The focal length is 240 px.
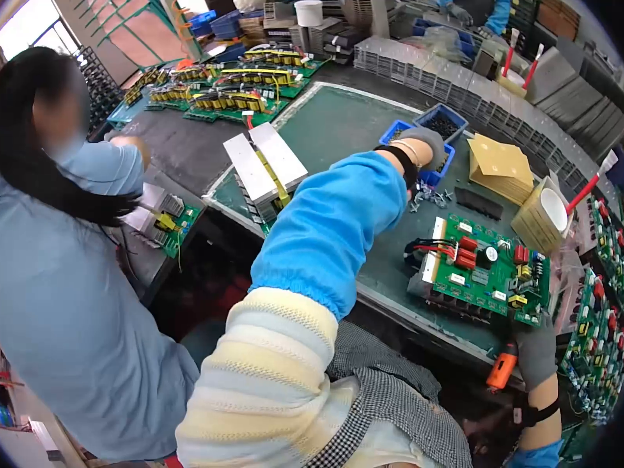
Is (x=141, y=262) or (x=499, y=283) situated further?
(x=141, y=262)

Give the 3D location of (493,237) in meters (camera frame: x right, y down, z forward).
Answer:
(0.284, 0.007, 0.296)

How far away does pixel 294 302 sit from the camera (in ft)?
0.59

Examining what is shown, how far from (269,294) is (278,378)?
0.228ft

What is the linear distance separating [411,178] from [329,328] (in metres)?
0.23

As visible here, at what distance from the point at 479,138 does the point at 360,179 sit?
39.5cm

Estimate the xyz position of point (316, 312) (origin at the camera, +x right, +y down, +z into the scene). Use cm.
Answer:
(0.4, 6.1, 18.2)

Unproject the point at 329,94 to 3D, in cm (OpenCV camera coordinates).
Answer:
(5.6, -39.8, 60.4)

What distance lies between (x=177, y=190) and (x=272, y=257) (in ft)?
1.52

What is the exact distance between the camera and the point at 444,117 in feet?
1.60

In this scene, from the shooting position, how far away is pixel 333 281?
0.666 ft

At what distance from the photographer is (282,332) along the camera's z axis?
162 millimetres

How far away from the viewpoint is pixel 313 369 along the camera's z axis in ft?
0.53

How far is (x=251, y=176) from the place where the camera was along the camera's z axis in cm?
39.2

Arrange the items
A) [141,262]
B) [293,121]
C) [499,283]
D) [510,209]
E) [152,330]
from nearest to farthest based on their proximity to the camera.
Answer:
[499,283] < [152,330] < [510,209] < [141,262] < [293,121]

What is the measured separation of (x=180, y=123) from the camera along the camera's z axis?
2.163ft

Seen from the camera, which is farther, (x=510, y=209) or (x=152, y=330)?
(x=510, y=209)

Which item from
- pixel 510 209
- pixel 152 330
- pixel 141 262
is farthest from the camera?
pixel 141 262

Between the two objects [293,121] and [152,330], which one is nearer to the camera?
[152,330]

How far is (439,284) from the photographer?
0.28m

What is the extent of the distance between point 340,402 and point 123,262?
1.941ft

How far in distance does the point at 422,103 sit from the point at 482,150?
25.3 cm

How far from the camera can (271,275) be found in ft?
0.68
